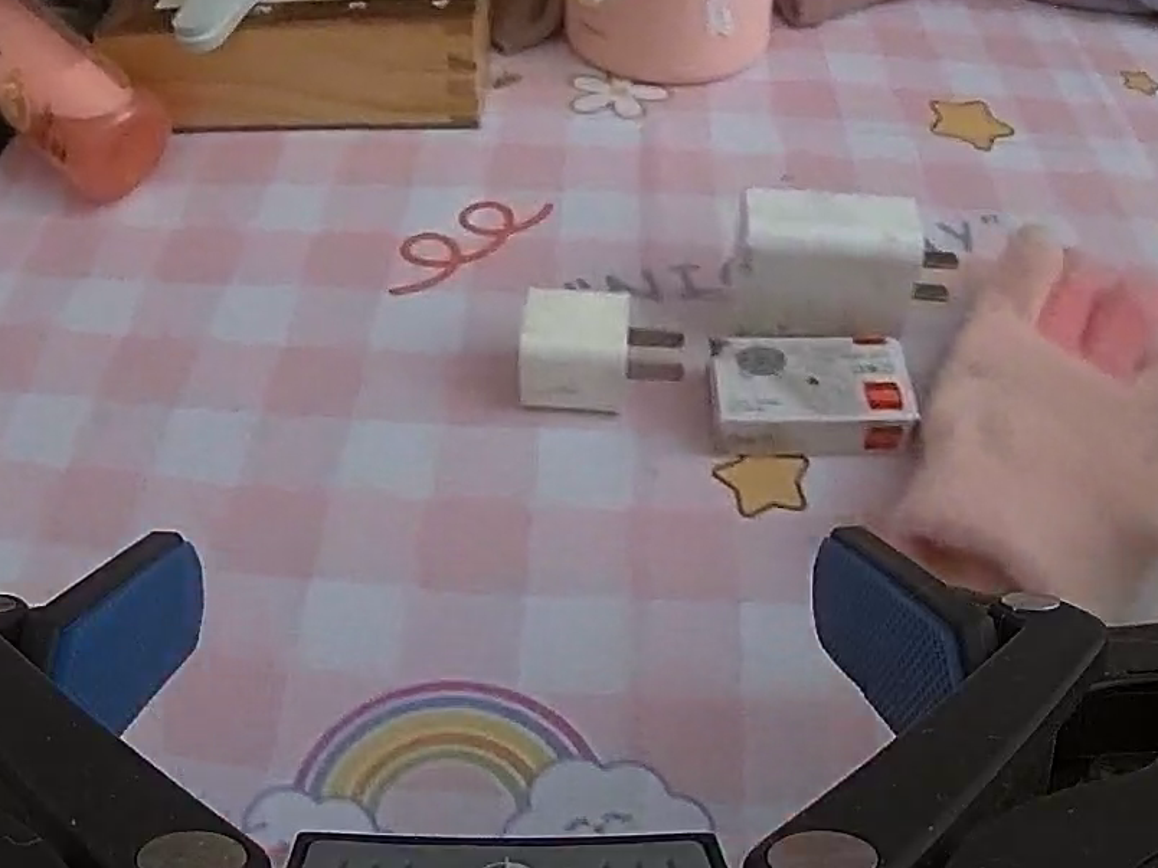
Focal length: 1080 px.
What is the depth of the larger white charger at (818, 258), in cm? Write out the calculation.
True size ≈ 4.0 cm
Endpoints: (814, 336), (823, 192)
Size in pixels = √((823 - 814)² + (336 - 192)²) = 144 px
Distance = focal length × true size / size in pixels = 1080 × 4.0 / 144 = 30.0 cm
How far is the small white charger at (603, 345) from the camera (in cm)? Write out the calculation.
True size ≈ 3.2 cm
Endpoints: (601, 412), (606, 291)
Size in pixels = √((606 - 601)² + (412 - 291)²) = 121 px
Distance = focal length × true size / size in pixels = 1080 × 3.2 / 121 = 28.6 cm
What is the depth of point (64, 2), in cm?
42.4
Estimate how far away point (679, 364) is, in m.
0.294
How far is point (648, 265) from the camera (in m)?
0.337
